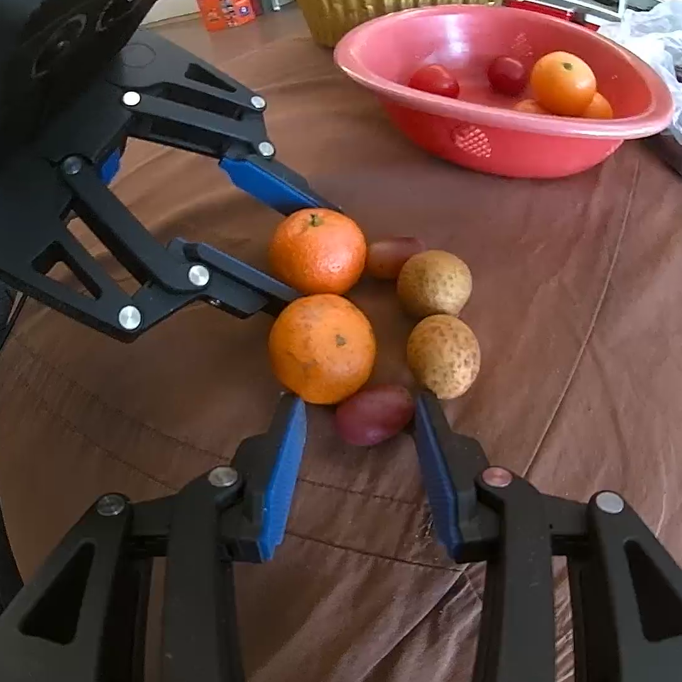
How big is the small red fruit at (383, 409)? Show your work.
Physical span ≈ 2.6 cm
Endpoints: (338, 433), (411, 396)
Span in pixels = √((411 - 338)² + (433 - 396)²) = 82 px
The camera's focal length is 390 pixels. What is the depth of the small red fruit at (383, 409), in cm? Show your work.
Depth = focal length · physical span / span in pixels = 390 · 2.6 / 82 = 12.4 cm
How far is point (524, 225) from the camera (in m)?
0.167
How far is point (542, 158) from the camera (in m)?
0.152
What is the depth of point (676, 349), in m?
0.121
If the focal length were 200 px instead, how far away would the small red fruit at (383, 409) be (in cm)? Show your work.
Depth = focal length · physical span / span in pixels = 200 · 2.6 / 82 = 6.3 cm
